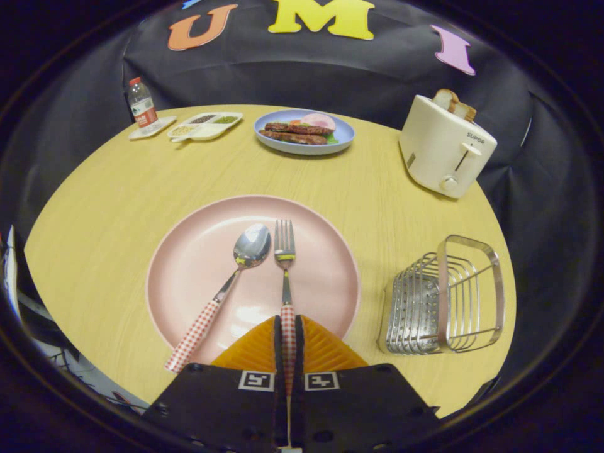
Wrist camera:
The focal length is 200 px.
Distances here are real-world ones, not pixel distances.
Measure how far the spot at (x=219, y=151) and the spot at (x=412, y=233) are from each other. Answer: About 36.1 cm, straight-line.
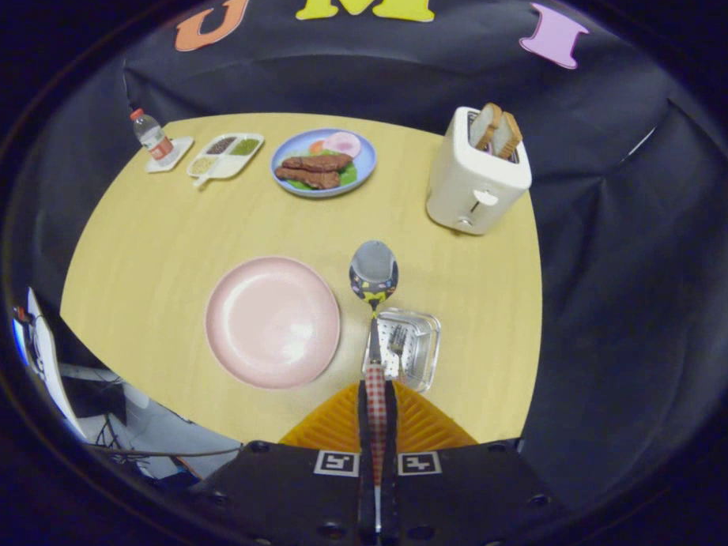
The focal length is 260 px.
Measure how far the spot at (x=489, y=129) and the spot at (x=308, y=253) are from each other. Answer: About 36.0 cm, straight-line.
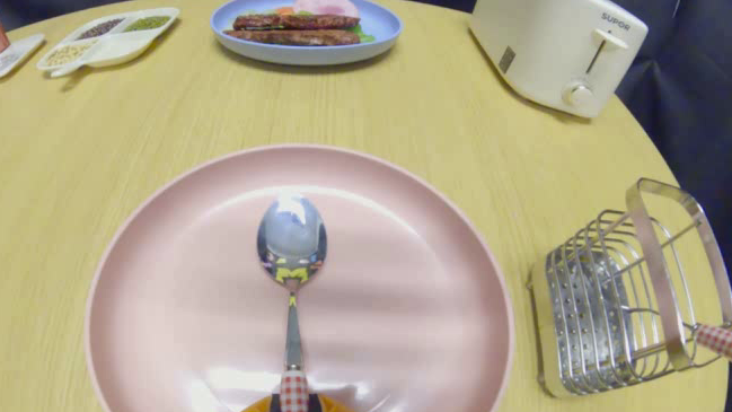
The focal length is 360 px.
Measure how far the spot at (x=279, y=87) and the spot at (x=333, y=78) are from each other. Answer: About 5.3 cm, straight-line.
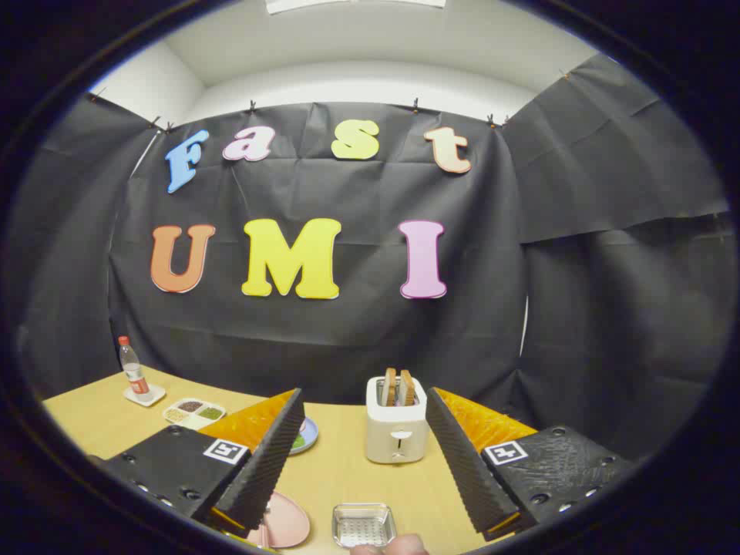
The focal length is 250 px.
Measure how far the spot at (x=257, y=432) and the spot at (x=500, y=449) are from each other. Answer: About 9.9 cm, straight-line.
